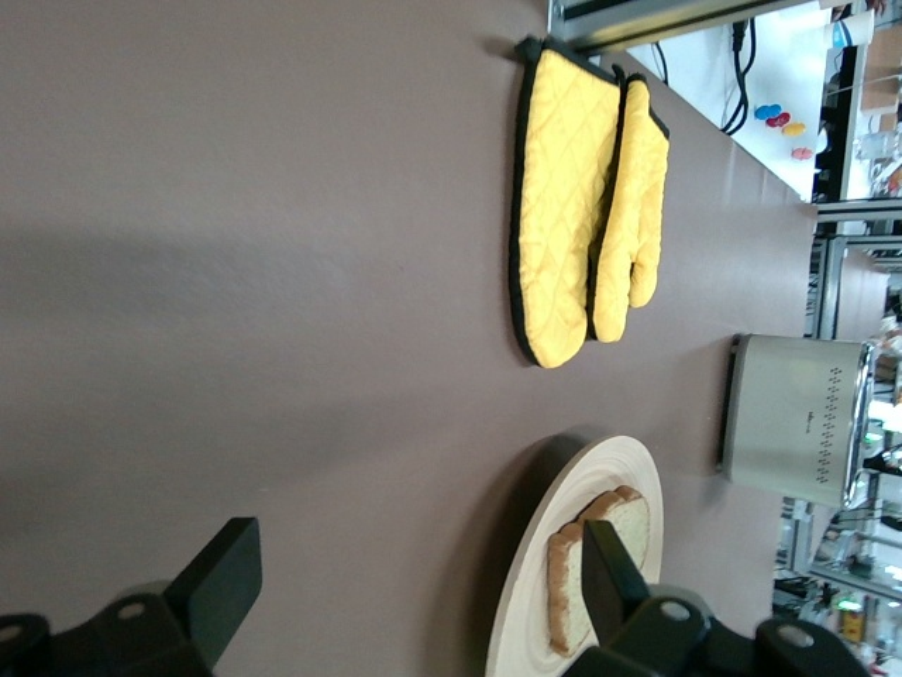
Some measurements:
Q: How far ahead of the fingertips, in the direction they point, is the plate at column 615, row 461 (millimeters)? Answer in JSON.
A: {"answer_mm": 314}
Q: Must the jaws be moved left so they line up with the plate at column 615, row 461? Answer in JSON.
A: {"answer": false}
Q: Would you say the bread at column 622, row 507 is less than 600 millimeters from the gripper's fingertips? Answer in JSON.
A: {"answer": true}
